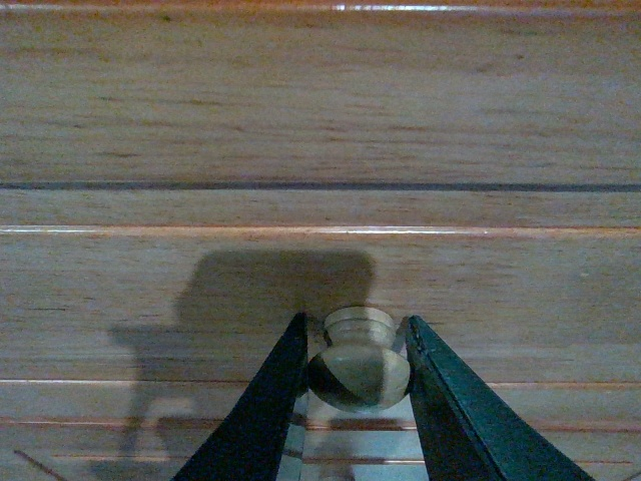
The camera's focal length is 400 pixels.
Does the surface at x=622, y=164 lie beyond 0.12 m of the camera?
nope
